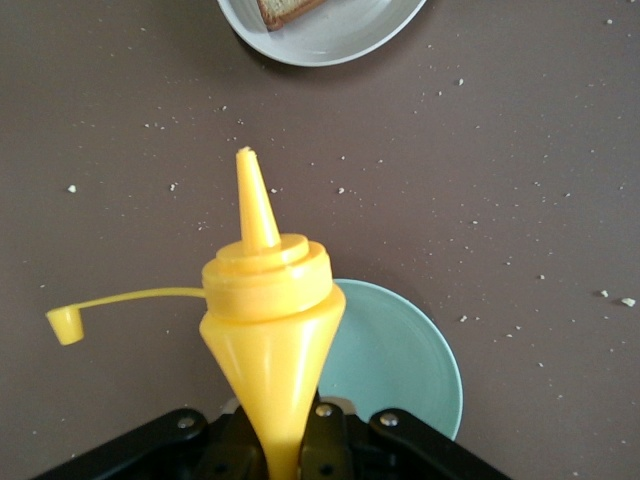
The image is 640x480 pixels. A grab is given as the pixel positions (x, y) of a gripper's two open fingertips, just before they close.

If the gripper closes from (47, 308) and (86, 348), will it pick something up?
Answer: Yes

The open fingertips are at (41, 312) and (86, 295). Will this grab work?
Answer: No

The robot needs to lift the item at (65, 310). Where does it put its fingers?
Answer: [[53, 335], [91, 310]]

